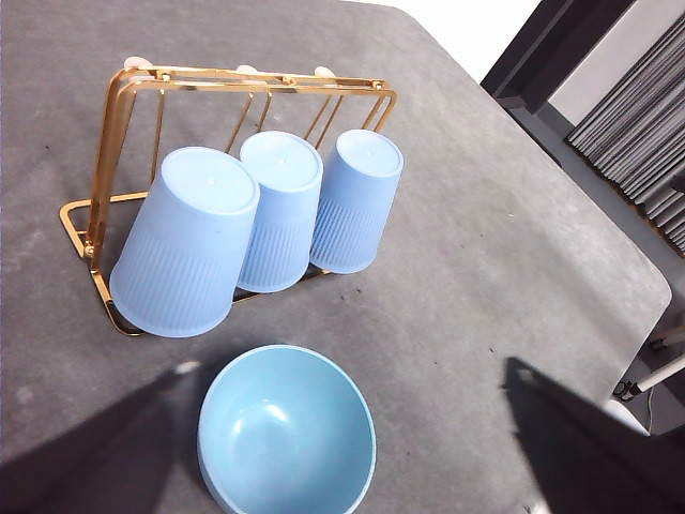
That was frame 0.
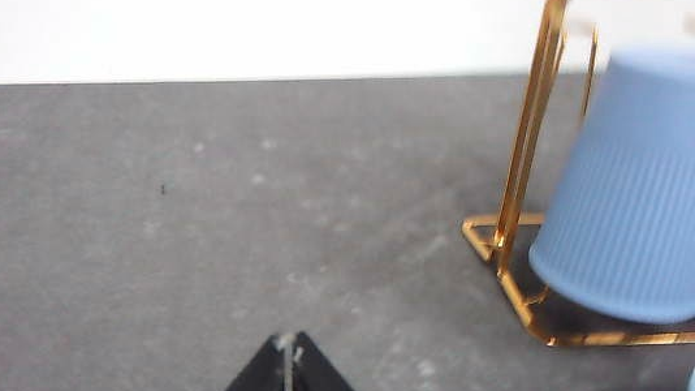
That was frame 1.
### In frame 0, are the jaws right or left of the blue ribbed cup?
Right.

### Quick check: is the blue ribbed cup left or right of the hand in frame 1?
Right.

